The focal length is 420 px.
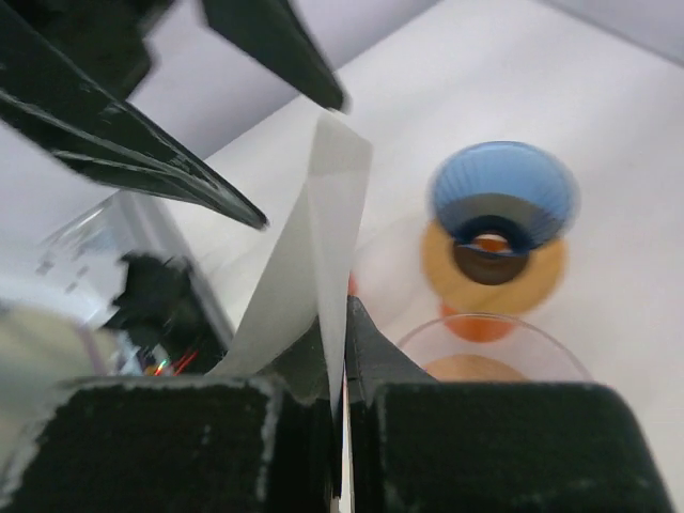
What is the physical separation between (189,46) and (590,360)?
658 millimetres

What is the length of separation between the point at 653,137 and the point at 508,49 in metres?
0.256

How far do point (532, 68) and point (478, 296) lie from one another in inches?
18.07

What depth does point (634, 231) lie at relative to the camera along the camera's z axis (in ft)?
1.568

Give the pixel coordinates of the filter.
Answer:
(321,235)

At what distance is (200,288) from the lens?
56.3 centimetres

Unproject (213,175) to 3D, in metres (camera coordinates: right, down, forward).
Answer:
(-0.047, -0.029, 0.146)

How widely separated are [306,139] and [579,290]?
442 mm

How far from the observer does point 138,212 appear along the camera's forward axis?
66.4 centimetres

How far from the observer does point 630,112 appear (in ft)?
1.812

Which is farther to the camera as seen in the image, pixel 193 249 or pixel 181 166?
pixel 193 249

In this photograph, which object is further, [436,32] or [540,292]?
[436,32]

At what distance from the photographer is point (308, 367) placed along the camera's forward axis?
85 mm

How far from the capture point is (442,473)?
0.095 ft

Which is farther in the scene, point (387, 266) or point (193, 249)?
point (193, 249)

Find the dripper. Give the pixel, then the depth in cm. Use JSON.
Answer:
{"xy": [502, 198], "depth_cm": 34.6}

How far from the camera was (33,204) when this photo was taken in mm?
652

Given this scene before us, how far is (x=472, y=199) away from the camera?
1.103ft

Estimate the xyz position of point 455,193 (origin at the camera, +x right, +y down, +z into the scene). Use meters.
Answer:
(0.082, -0.049, 0.315)
